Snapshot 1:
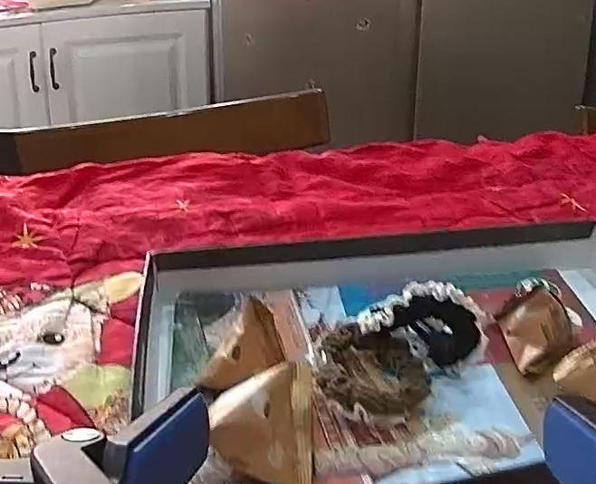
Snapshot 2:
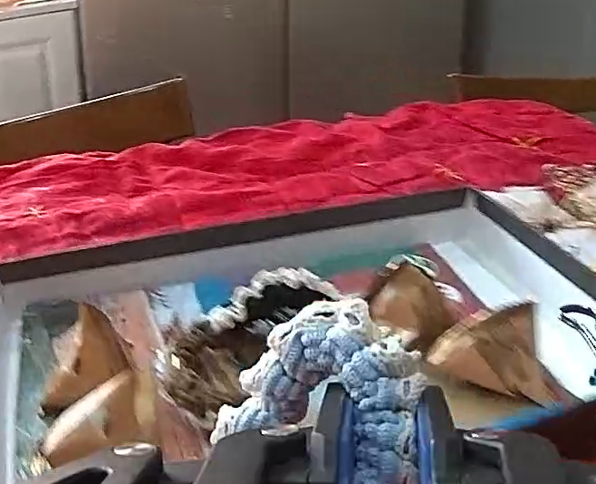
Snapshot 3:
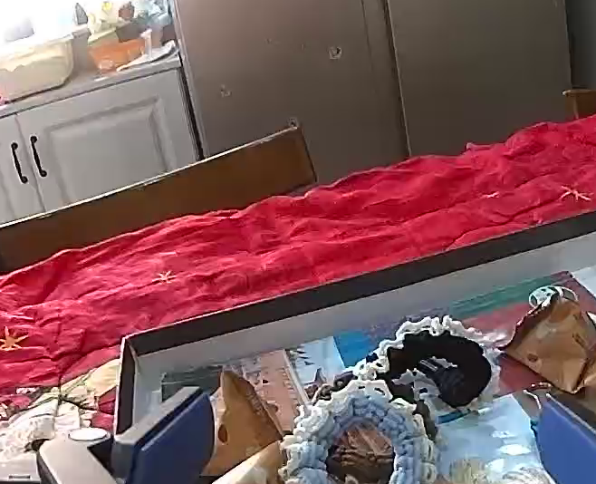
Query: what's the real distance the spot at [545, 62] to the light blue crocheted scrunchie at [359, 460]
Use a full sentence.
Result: The vector from the spot at [545, 62] to the light blue crocheted scrunchie at [359, 460] has a length of 145.2 cm.
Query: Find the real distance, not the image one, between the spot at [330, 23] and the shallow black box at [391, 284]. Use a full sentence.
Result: The distance separating the spot at [330, 23] and the shallow black box at [391, 284] is roughly 110.2 cm.
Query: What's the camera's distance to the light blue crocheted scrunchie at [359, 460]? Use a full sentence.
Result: The light blue crocheted scrunchie at [359, 460] sits 27.7 cm from the camera.
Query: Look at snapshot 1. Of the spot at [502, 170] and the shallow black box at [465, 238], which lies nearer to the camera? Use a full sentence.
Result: Measured from the camera, the closer of the spot at [502, 170] and the shallow black box at [465, 238] is the shallow black box at [465, 238].
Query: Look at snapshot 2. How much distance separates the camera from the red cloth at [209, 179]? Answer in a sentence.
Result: The camera's distance to the red cloth at [209, 179] comes out to 55.3 cm.
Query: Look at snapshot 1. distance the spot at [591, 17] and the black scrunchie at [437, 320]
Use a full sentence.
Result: The spot at [591, 17] and the black scrunchie at [437, 320] sit about 143.1 cm from each other.
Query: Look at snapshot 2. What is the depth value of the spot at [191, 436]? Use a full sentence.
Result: Seen from the camera, the spot at [191, 436] lies at a depth of 28.2 cm.
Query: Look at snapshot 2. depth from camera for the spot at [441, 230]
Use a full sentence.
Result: Relative to the camera, the spot at [441, 230] sits at a depth of 44.4 cm.
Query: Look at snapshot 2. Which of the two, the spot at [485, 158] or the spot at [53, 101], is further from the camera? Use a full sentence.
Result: Measured from the camera, the farther of the spot at [485, 158] and the spot at [53, 101] is the spot at [53, 101].
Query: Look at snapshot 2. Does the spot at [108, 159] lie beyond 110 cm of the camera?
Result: no
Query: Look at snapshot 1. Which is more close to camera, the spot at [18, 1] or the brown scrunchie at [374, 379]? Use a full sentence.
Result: Of the brown scrunchie at [374, 379] and the spot at [18, 1], the one nearer the lens is the brown scrunchie at [374, 379].
